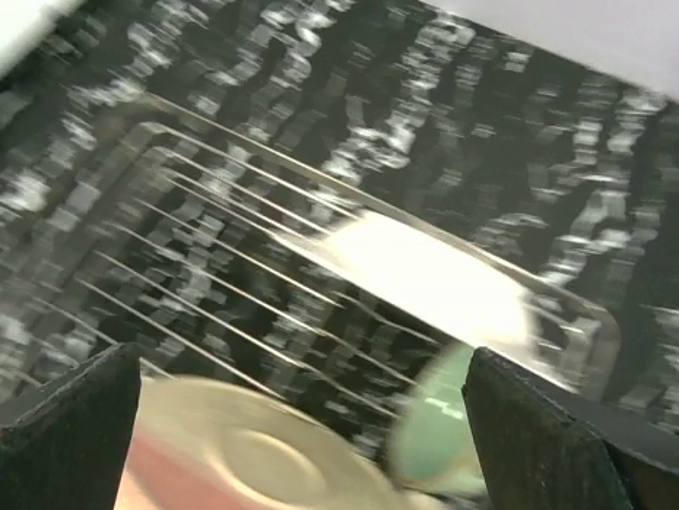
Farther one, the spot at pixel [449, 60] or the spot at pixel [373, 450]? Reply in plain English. I think the spot at pixel [449, 60].
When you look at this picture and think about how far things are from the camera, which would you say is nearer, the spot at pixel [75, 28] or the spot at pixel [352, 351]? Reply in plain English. Closer: the spot at pixel [352, 351]
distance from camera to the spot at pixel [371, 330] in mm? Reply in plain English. It's 495mm away.
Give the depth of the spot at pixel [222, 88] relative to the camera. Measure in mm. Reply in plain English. Estimated at 604mm.
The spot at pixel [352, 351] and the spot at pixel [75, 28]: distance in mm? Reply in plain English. 478mm or so.
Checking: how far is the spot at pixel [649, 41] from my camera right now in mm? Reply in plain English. Roughly 580mm.
